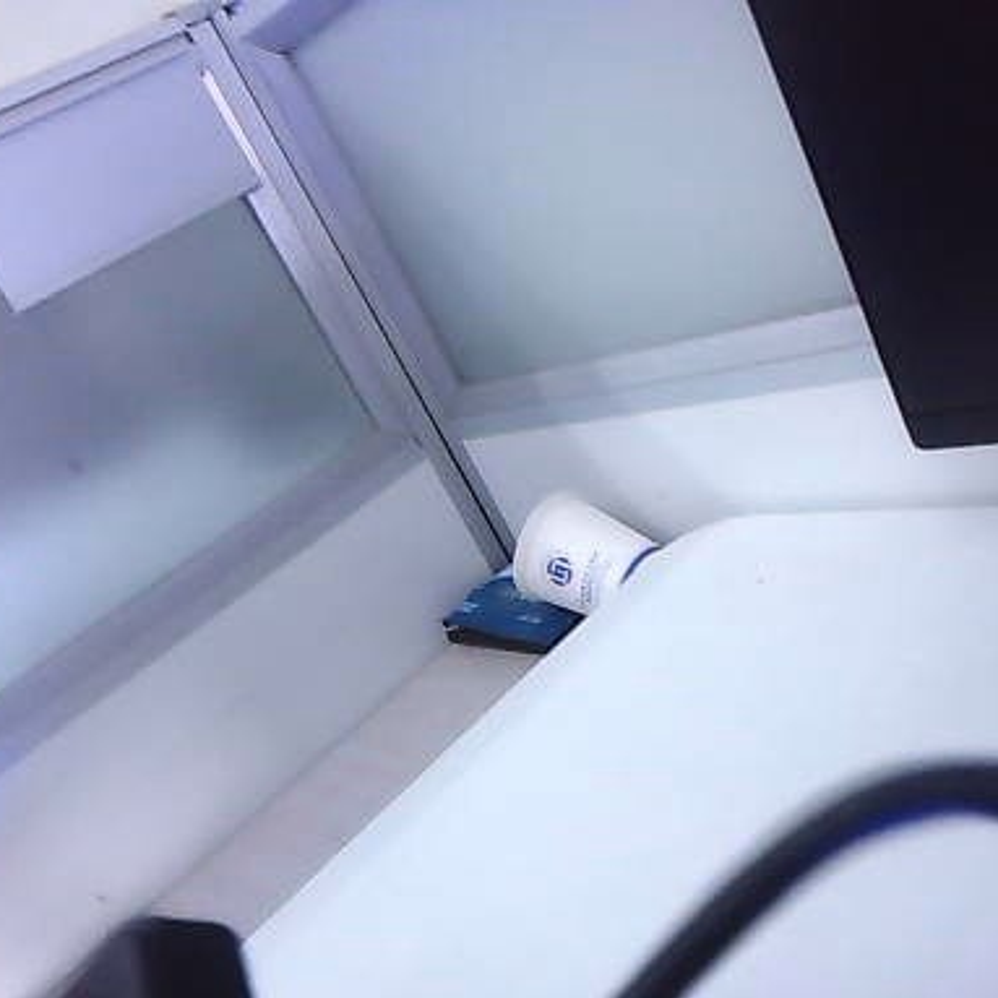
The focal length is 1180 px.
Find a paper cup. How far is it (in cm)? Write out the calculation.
Location: (574, 558)
Edges: (553, 602), (603, 514)
Span in pixels = √((603 - 553)² + (602 - 514)²) = 101 px
Physical span ≈ 6.3 cm
Distance from the camera = focal length · physical span / span in pixels = 1180 · 6.3 / 101 = 73.6 cm
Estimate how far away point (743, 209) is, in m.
0.579
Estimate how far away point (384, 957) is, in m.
0.488
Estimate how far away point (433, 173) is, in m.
0.714
